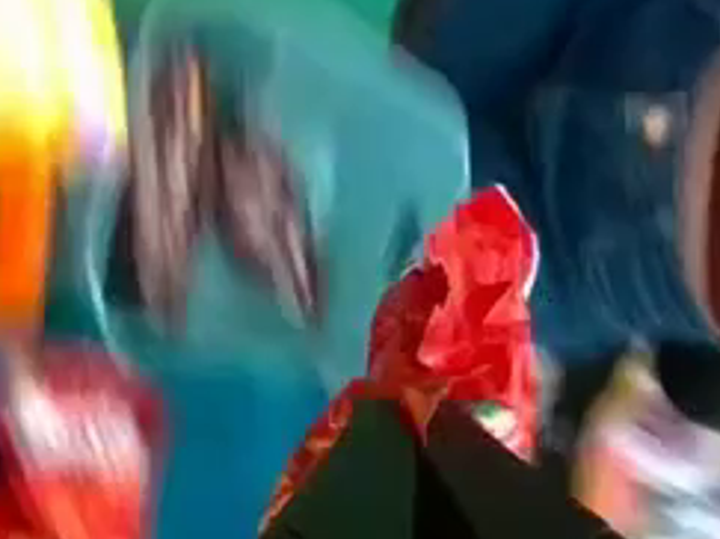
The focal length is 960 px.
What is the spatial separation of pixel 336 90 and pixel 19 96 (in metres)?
0.138

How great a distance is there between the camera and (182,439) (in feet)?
1.137

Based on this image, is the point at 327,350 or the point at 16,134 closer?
the point at 16,134

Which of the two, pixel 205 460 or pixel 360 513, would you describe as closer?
pixel 360 513

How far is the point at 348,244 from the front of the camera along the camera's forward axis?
0.361 metres

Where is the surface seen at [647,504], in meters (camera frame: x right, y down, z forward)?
(0.573, 0.476, 1.973)

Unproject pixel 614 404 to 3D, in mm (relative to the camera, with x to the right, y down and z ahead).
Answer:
(536, 288, 2087)

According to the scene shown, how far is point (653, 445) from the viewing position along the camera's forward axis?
201.3 centimetres

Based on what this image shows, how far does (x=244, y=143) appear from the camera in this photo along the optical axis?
0.304 m

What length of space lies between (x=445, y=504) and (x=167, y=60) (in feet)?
0.701

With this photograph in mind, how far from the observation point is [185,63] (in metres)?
0.275

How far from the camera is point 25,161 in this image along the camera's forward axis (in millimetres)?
211

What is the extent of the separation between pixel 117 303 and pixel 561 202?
0.513 meters

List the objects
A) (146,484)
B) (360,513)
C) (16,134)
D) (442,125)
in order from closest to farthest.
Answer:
(360,513) → (16,134) → (146,484) → (442,125)

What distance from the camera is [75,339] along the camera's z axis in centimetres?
23.5

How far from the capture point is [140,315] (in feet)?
0.911

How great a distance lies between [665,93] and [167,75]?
50.4 centimetres
